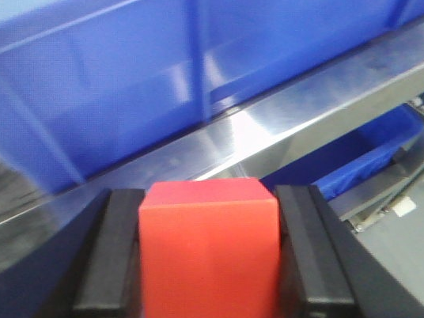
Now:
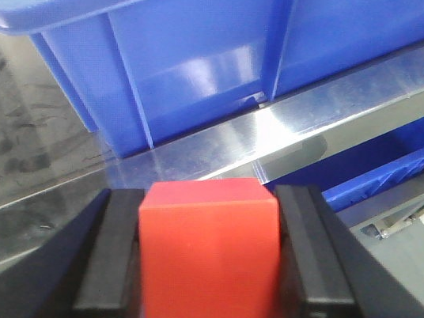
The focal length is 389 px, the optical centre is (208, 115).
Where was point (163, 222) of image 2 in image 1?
moved
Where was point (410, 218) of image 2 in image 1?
[382, 210]
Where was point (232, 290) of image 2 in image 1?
moved
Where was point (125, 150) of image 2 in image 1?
[54, 187]
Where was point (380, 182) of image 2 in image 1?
[347, 180]
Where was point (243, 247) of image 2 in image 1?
moved
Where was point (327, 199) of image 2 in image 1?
hidden
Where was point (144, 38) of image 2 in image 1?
[44, 78]
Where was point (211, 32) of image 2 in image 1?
[122, 64]
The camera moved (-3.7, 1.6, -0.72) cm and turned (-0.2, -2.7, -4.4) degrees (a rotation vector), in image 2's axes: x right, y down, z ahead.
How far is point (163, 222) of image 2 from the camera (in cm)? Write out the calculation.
Match in image 1: it moved, so can't triangulate
Estimated depth ≈ 9.3 cm
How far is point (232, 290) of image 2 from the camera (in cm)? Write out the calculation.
Match in image 1: it moved, so can't triangulate
Estimated depth ≈ 9.5 cm
